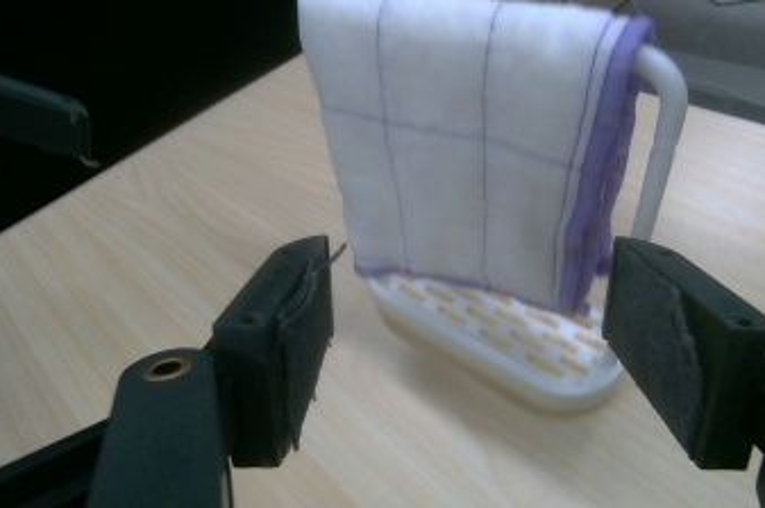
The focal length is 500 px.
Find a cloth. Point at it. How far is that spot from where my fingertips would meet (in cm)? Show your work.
Where the fingertips would meet: pixel (462, 264), depth ≈ 11.2 cm
Cloth: pixel (475, 85), depth ≈ 17.1 cm
Forward = object depth - fingertip depth = 17.1 - 11.2 = 5.9 cm
Right of the fingertips ≈ 0.9 cm
Down from the fingertips ≈ -5.9 cm
Straight-line distance = √(forward² + right² + down²) = √(5.9² + 0.9² + (-5.9)²) = 8.4 cm
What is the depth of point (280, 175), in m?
0.444
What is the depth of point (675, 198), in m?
0.358
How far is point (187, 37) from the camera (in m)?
1.087
